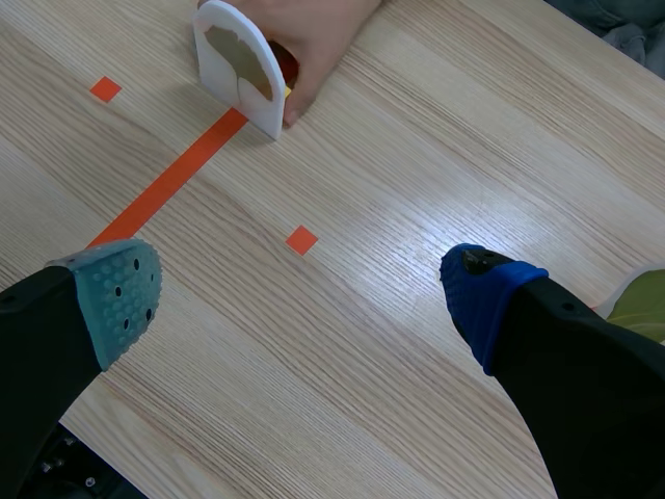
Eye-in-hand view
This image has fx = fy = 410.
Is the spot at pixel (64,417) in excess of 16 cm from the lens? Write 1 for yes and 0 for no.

1

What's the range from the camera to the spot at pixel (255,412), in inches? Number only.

11.8

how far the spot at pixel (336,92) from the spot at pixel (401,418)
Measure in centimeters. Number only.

29.5

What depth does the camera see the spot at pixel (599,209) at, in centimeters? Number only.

39.0

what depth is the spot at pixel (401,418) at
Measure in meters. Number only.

0.311

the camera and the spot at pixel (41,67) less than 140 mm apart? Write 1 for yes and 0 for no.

0

